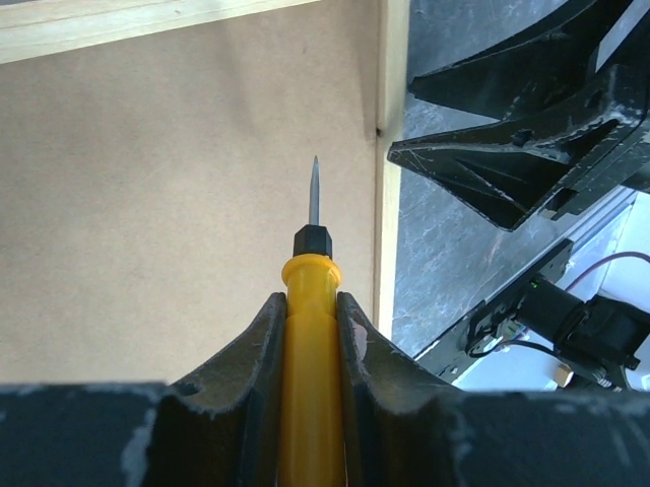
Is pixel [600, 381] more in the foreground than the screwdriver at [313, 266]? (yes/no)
no

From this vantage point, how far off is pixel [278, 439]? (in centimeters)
9.9 cm

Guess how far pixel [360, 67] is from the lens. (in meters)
0.230 m

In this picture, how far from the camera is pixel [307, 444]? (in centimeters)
9.6 cm

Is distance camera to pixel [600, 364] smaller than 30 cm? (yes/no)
no

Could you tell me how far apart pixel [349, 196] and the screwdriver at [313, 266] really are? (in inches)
5.7 in

